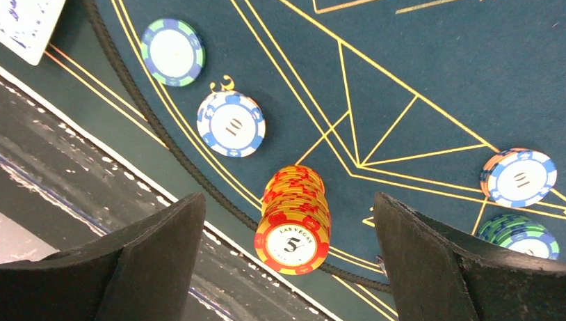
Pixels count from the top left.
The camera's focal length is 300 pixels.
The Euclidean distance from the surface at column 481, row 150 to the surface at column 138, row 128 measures 0.242 m.
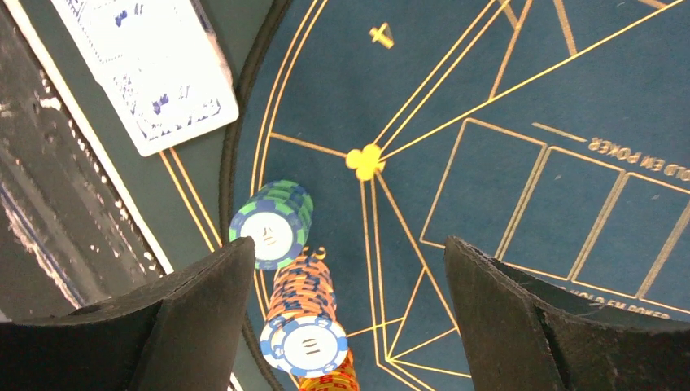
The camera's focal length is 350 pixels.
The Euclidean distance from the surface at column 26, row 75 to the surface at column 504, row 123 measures 0.295 m.
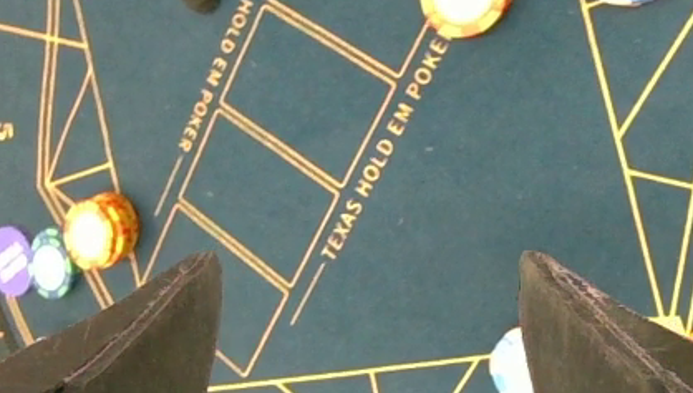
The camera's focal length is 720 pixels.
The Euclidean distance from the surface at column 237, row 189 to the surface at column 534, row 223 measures 0.165 m.
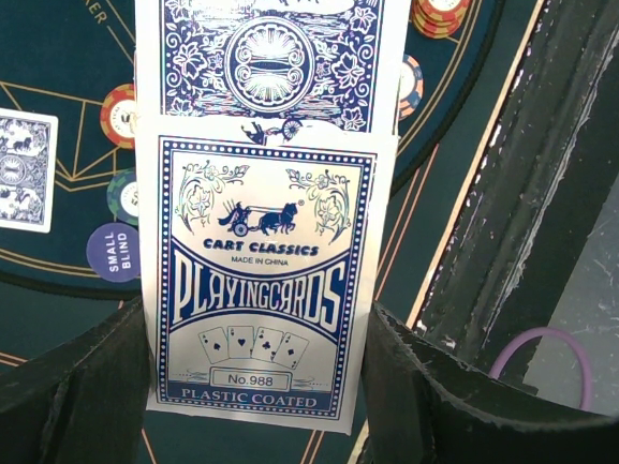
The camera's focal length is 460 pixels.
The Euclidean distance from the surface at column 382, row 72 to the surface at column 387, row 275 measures 0.291 m.
